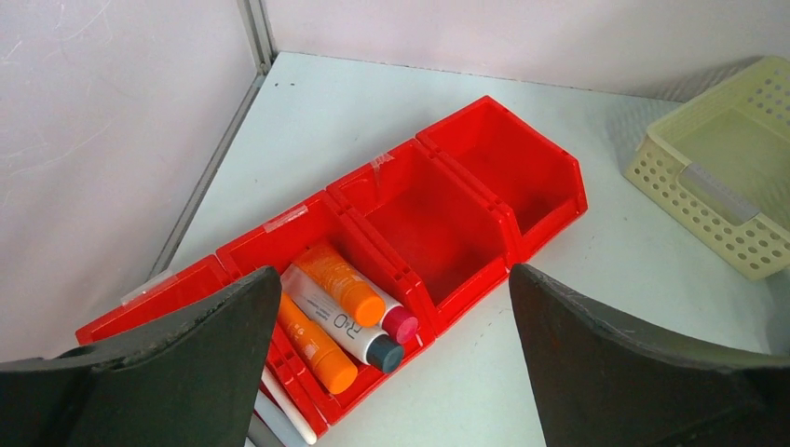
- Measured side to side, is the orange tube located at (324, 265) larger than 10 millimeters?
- yes
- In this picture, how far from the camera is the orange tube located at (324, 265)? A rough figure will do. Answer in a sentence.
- The orange tube located at (324, 265) lies at roughly 38 centimeters from the camera.
